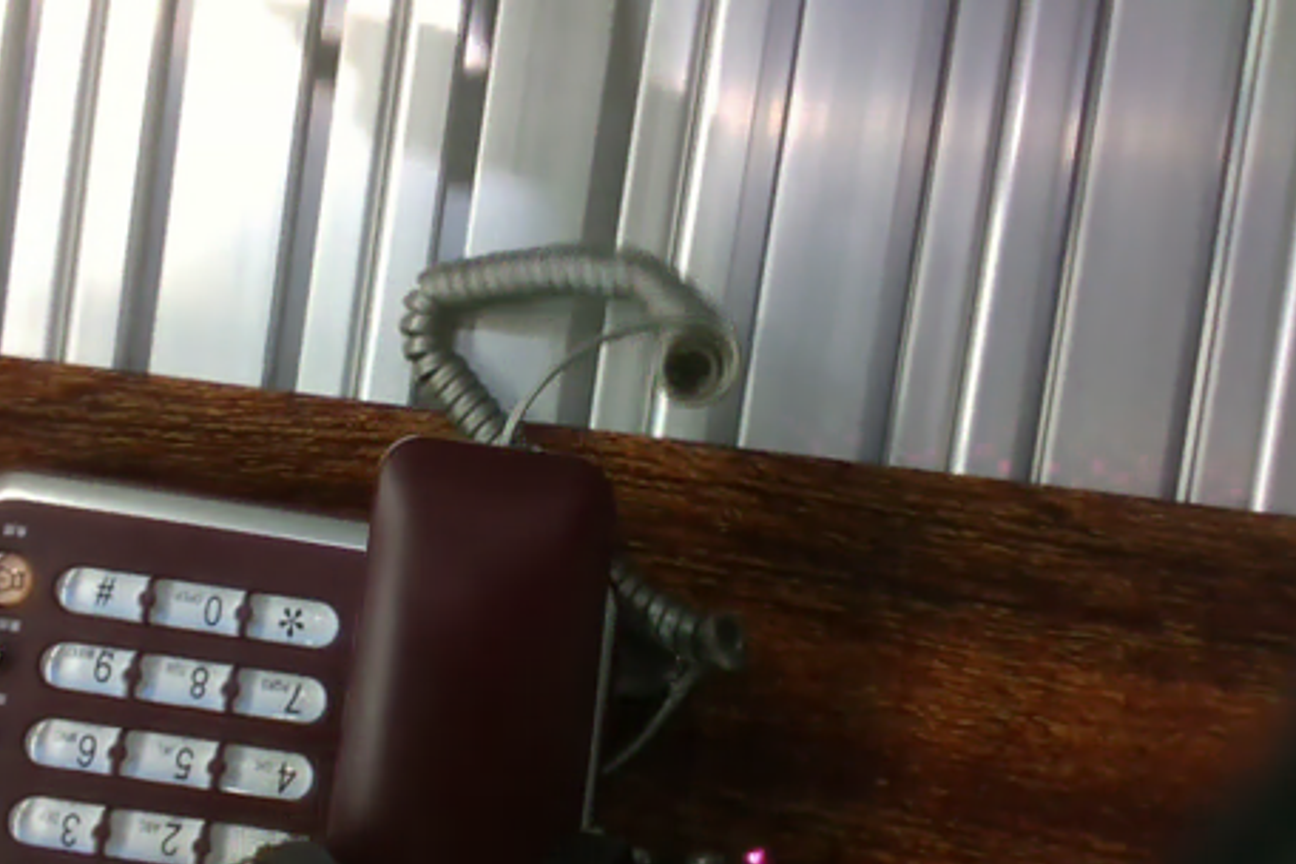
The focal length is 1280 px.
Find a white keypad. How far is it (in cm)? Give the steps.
Position in the image: (282, 697)
Endpoints: (239, 691), (326, 702)
Apparent size = √((326 - 239)² + (702 - 691)²) = 88 px
Actual size ≈ 2.1 cm
Distance from the camera = focal length × actual size / apparent size = 1280 × 2.1 / 88 = 30.5 cm
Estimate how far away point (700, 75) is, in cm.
33.8
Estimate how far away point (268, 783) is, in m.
0.306
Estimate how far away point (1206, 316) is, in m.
0.336
